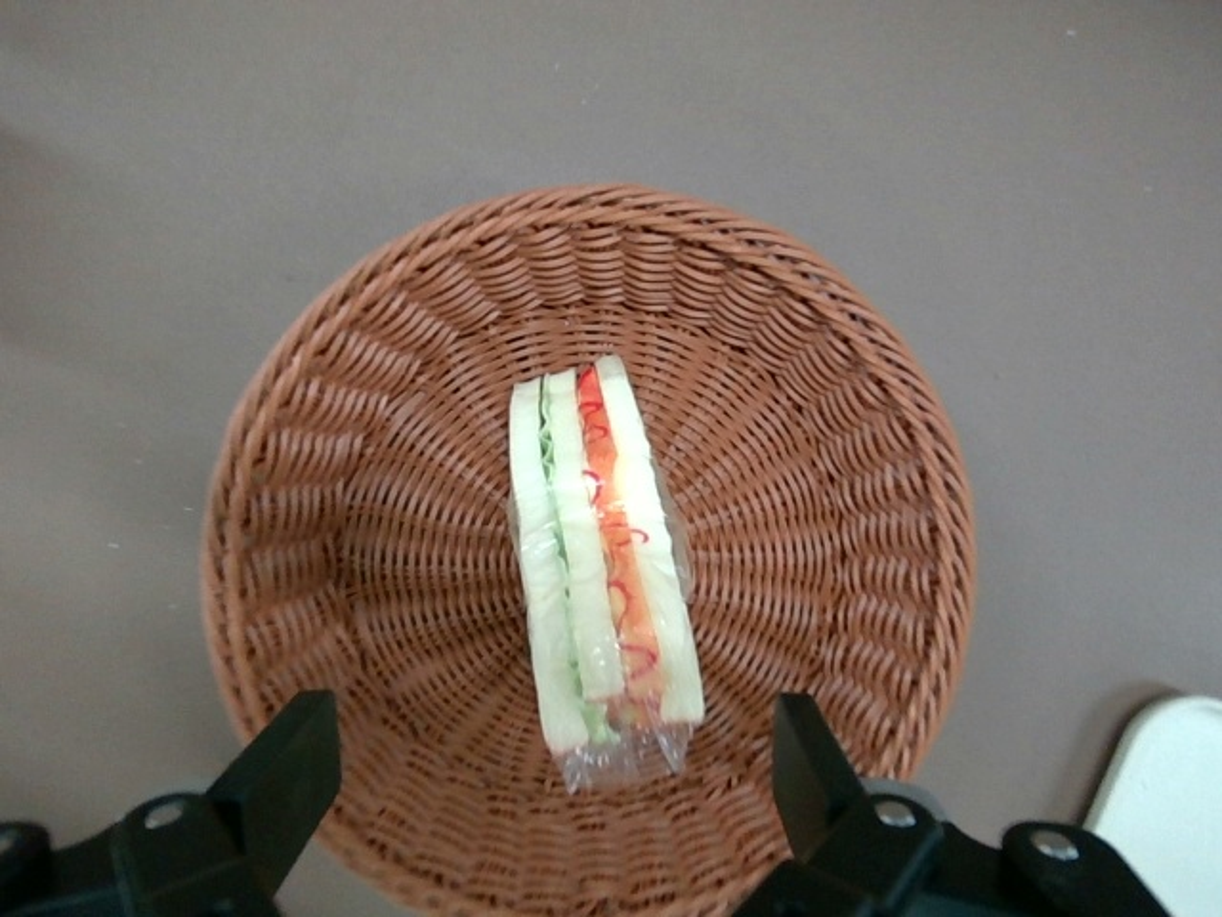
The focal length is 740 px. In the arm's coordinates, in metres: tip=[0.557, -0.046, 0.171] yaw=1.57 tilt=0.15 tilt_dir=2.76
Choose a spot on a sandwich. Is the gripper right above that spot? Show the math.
Sandwich: pixel (602, 554)
Spot straight below the gripper: (563, 639)
Error right in the image ≈ 0.013 m
Error up in the image ≈ 0.023 m
Image right, in the arm's axes = (cos(yaw), sin(yaw)) = (cos(1.57), sin(1.57)) = (0.001, 1.000)
Image up, in the arm's axes = (-sin(yaw), cos(yaw)) = (-1.000, 0.001)
Move = error right × image right + error up × image up = 0.013 × (0.001, 1.000) + 0.023 × (-1.000, 0.001) = (-0.023, 0.013) m
New position = tip + move = (0.557, -0.046) + (-0.023, 0.013) = (0.534, -0.033) m
Distance to move = √((-0.023)² + 0.013²) = 0.026 m
Lined up (within 0.02 m)? 0.026 ≥ 0.02, so no
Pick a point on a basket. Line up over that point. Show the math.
Basket: pixel (382, 383)
Spot straight below the gripper: (563, 639)
Error right in the image ≈ -0.074 m
Error up in the image ≈ 0.085 m
Image right, in the arm's axes = (cos(yaw), sin(yaw)) = (cos(1.57), sin(1.57)) = (0.001, 1.000)
Image up, in the arm's axes = (-sin(yaw), cos(yaw)) = (-1.000, 0.001)
Move = error right × image right + error up × image up = -0.074 × (0.001, 1.000) + 0.085 × (-1.000, 0.001) = (-0.085, -0.074) m
New position = tip + move = (0.557, -0.046) + (-0.085, -0.074) = (0.472, -0.120) m
Distance to move = √((-0.085)² + (-0.074)²) = 0.113 m
Lined up before moving (within 0.02 m)? 0.113 ≥ 0.02, so no
